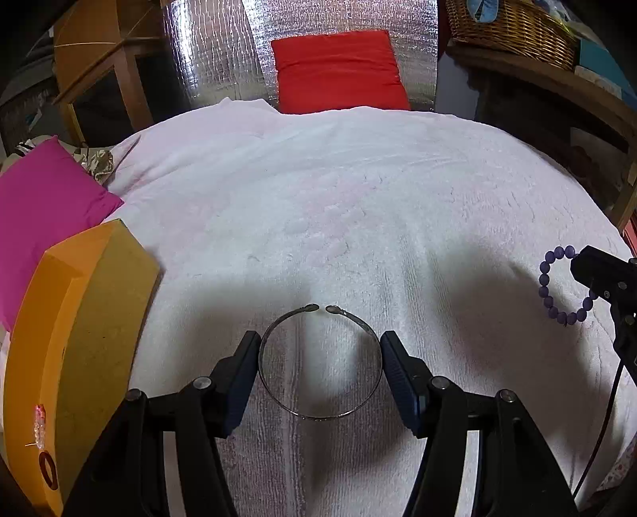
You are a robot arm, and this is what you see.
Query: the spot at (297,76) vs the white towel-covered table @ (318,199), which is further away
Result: The spot at (297,76).
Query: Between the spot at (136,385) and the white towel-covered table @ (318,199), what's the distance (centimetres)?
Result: 22.9 centimeters.
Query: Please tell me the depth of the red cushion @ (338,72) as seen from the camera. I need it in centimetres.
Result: 55.3 centimeters.
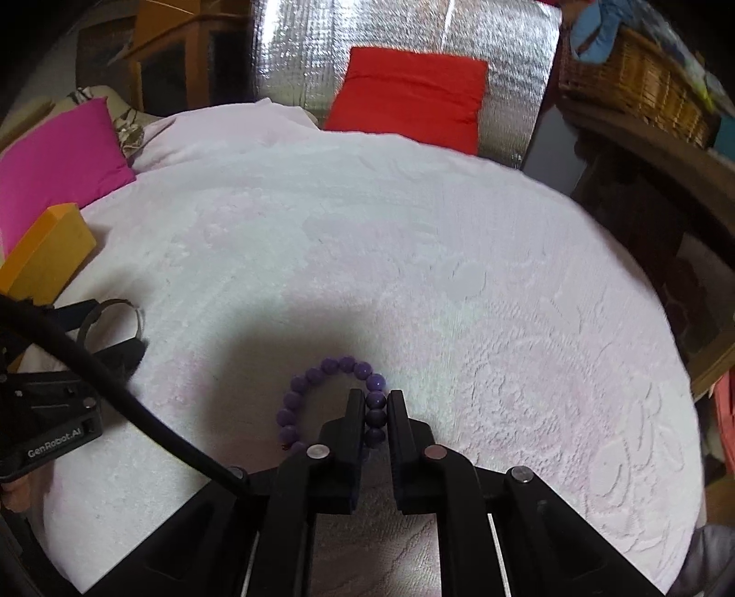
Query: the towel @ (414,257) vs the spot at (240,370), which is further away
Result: The towel @ (414,257).
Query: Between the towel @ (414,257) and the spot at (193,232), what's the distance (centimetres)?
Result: 21.1 centimeters.
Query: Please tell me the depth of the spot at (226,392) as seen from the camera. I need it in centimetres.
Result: 13.4 centimeters.
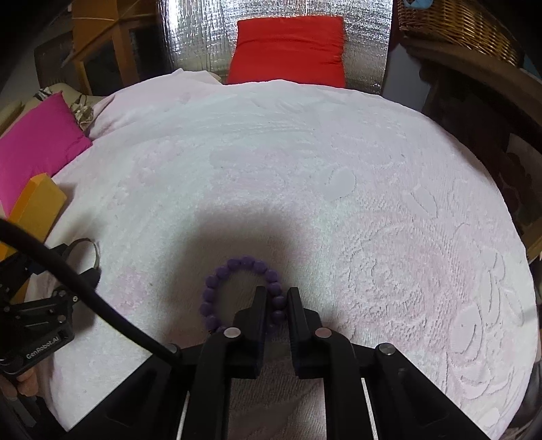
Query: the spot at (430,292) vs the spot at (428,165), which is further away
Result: The spot at (428,165).
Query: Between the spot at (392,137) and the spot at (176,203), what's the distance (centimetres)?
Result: 31.5 centimeters.
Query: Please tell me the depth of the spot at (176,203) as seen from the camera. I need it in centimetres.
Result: 18.1 centimeters.
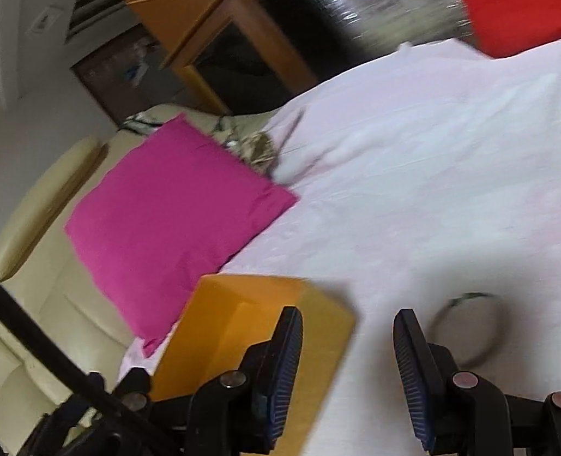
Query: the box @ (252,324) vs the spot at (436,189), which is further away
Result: The box @ (252,324).
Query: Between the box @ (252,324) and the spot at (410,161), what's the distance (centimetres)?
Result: 27.9 centimeters.
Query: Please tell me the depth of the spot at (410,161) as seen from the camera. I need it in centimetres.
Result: 39.9 centimeters.
